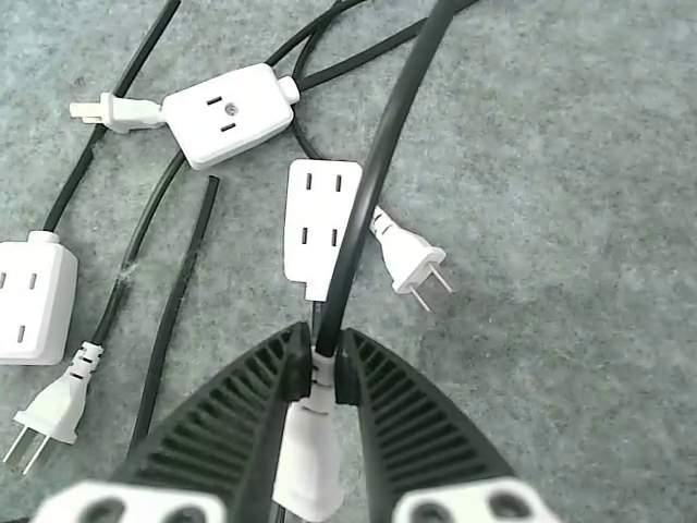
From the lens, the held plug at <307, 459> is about 13.3 cm away.
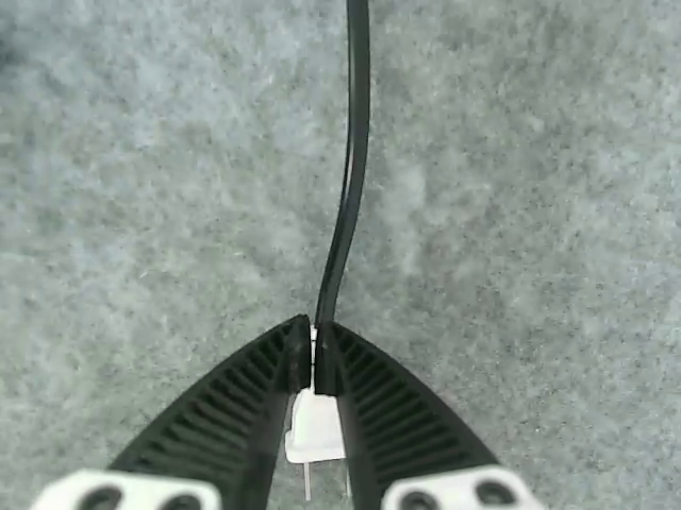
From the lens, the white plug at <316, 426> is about 13.3 cm away.
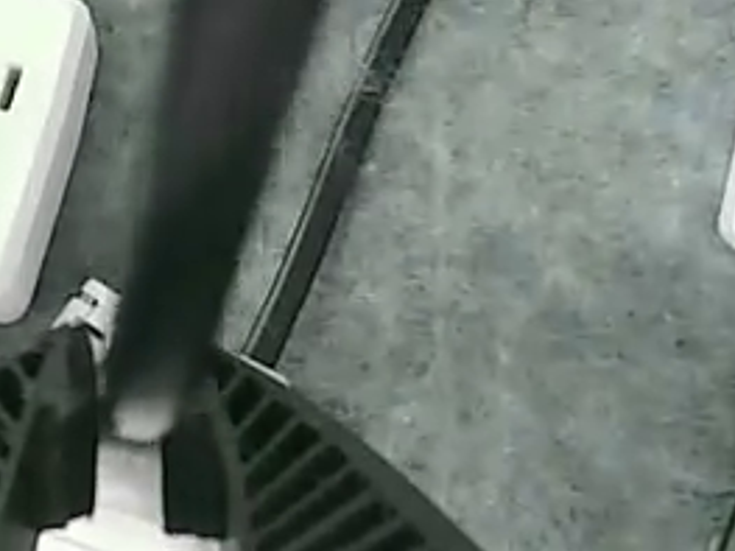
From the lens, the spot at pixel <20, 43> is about 18.2 cm away.
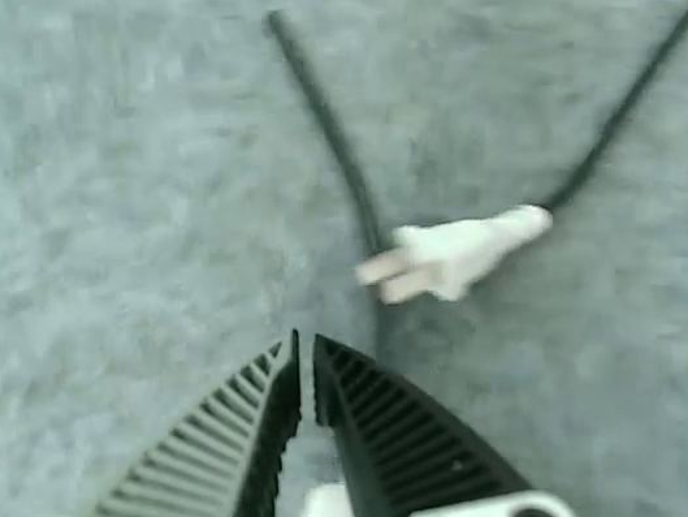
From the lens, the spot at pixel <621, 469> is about 15.6 cm away.
